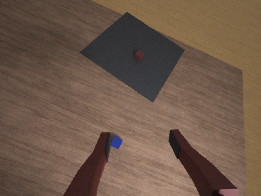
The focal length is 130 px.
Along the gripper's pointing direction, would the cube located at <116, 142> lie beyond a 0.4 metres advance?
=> No.
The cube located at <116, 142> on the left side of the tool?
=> Yes.
